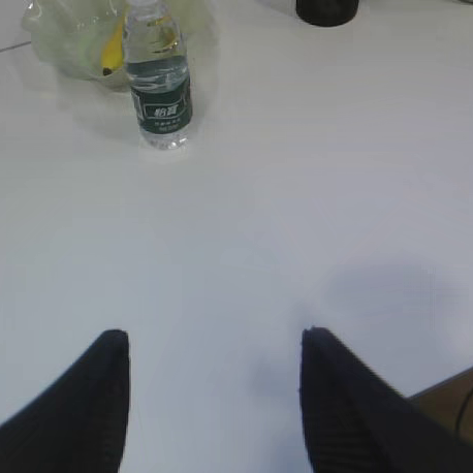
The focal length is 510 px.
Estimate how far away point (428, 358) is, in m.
0.406
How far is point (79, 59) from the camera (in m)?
0.631
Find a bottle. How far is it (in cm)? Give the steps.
Position in the image: (155, 49)
Edge pixels: (129, 77), (188, 68)
Size in the image = √((188 − 129)² + (77 − 68)²) = 60 px
Physical size ≈ 5.6 cm
Depth = focal length × physical size ÷ size in the image = 510 × 5.6 ÷ 60 = 47.6 cm
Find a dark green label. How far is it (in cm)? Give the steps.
Position in the image: (164, 113)
Edge pixels: (137, 113), (191, 103)
Size in the image = √((191 − 137)² + (113 − 103)²) = 55 px
Physical size ≈ 5.6 cm
Depth = focal length × physical size ÷ size in the image = 510 × 5.6 ÷ 55 = 51.9 cm
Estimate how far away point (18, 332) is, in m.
0.440
